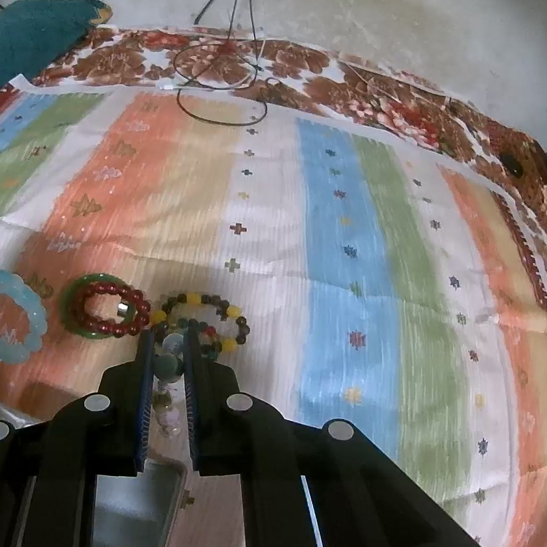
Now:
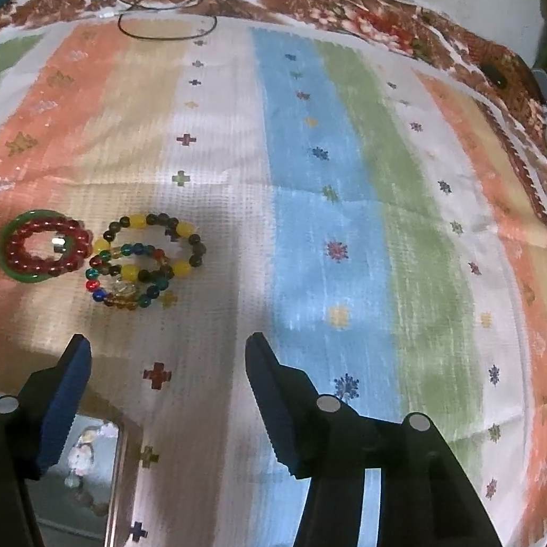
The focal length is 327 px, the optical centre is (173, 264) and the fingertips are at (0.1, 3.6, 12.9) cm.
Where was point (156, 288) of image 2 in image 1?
[206, 359]
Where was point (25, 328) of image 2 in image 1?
[84, 380]
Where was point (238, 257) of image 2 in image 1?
[276, 340]
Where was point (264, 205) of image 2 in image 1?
[301, 296]
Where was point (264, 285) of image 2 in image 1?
[295, 366]
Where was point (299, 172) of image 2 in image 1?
[332, 269]
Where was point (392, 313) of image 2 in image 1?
[397, 394]
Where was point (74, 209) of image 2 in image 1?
[135, 279]
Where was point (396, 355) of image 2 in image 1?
[398, 428]
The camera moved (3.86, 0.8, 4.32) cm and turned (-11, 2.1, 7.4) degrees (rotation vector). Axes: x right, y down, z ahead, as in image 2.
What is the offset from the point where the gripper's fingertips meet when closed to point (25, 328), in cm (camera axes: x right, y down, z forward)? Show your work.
Match in image 1: (84, 380)
Lens distortion: too large to triangulate
Estimated depth ≈ 23.3 cm
Right of the camera ≈ -11.5 cm
Down from the camera ≈ 5.0 cm
From the fingertips = (right, down, depth) - fingertips = (-11.5, 5.0, 23.3) - (0.1, 3.6, 12.9) = (-11.6, 1.4, 10.4) cm
Would the fingertips close on that exact spot? no
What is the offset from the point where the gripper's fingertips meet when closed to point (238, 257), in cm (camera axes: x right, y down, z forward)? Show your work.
Match in image 1: (276, 340)
Lens distortion: too large to triangulate
Estimated depth ≈ 25.4 cm
Right of the camera = (x - centre x) × depth / focal length = (238 - 173) × 25.4 / 327 = 5.0 cm
Down from the camera = (y - centre y) × depth / focal length = (257 - 264) × 25.4 / 327 = -0.5 cm
From the fingertips = (right, down, depth) - fingertips = (5.0, -0.5, 25.4) - (0.1, 3.6, 12.9) = (4.9, -4.1, 12.5) cm
Would the fingertips close on that exact spot? no
